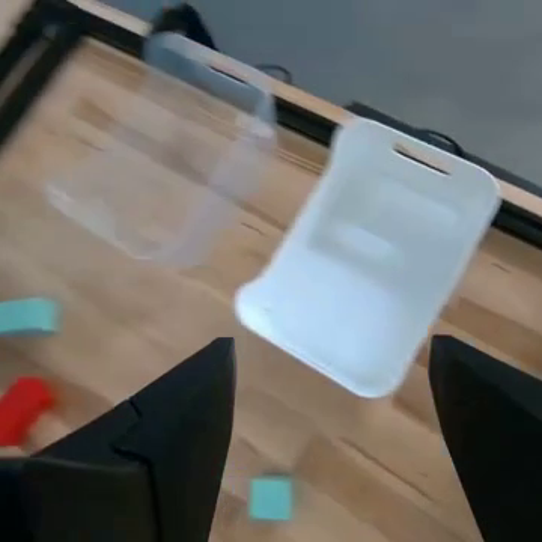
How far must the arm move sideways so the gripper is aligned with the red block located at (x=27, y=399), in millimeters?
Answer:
left 253
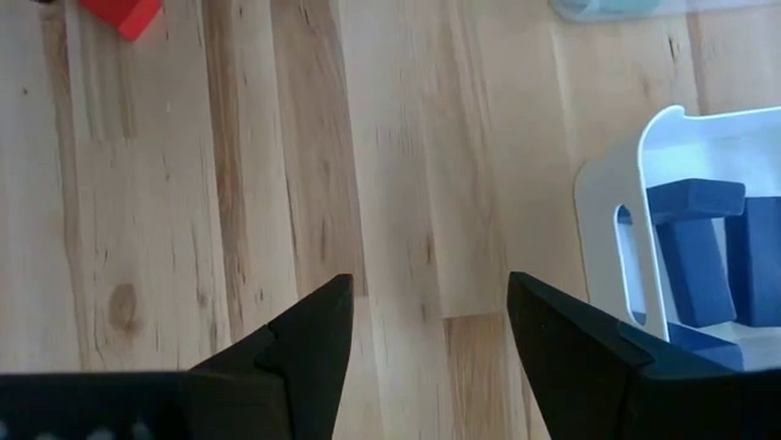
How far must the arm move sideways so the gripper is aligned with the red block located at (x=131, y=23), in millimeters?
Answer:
left 177
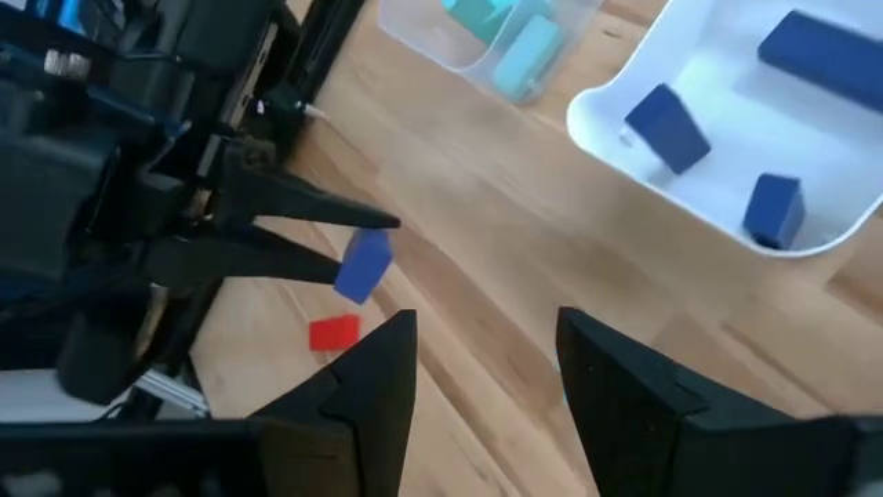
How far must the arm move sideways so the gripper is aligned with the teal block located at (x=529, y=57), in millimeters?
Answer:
right 49
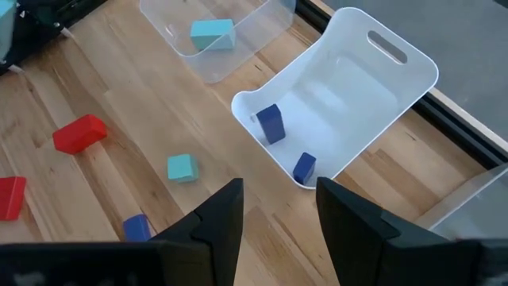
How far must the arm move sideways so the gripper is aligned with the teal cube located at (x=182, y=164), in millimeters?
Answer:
left 108
